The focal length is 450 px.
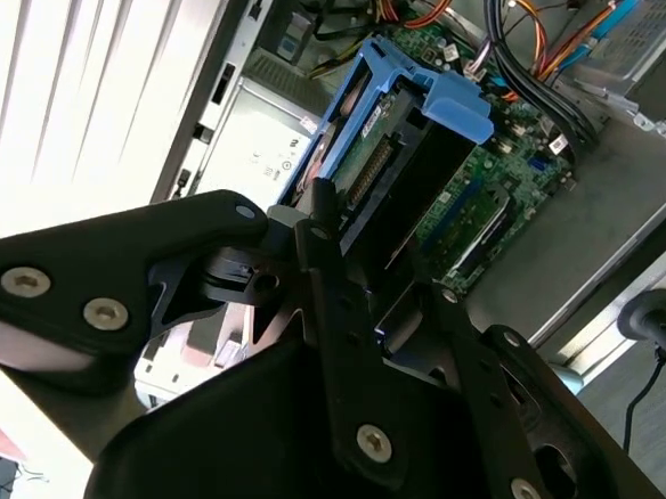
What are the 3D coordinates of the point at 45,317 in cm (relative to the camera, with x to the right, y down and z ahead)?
(-4.1, 1.0, 6.2)

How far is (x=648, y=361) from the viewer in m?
1.800

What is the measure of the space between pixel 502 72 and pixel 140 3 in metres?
0.325

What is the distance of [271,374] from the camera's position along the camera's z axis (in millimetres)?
77

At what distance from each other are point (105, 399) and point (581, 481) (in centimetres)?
9.0

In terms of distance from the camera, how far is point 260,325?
109mm

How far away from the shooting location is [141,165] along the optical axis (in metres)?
0.481

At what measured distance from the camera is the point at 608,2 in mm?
367

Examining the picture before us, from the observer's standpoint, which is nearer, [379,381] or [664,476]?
[379,381]

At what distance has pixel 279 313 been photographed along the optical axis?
103mm

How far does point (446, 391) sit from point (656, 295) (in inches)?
24.71

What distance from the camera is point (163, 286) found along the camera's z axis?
9.0 centimetres

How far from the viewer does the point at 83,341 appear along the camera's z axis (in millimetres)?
62

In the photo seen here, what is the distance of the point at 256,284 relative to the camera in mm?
109

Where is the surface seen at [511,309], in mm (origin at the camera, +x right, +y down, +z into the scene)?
(183, 61, 464)

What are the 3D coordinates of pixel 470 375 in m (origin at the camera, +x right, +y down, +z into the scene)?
(0.028, 0.025, 0.091)

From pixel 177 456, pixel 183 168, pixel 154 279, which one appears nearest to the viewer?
pixel 177 456

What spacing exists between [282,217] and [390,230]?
0.033 m

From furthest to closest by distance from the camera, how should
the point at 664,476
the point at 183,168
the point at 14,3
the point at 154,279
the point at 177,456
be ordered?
the point at 664,476
the point at 14,3
the point at 183,168
the point at 154,279
the point at 177,456

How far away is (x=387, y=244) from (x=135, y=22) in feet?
1.307

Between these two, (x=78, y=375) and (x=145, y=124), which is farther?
(x=145, y=124)

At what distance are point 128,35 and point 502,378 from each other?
456 millimetres

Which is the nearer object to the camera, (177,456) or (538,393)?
(177,456)
